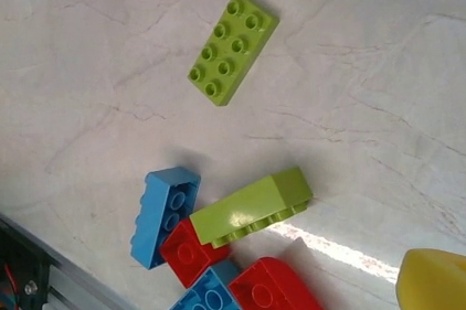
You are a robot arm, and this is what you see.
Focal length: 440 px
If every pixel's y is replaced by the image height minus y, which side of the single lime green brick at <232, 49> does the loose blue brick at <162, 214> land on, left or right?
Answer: Left.
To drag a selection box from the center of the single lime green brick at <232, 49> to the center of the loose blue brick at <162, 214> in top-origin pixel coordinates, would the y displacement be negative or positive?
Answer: Positive.
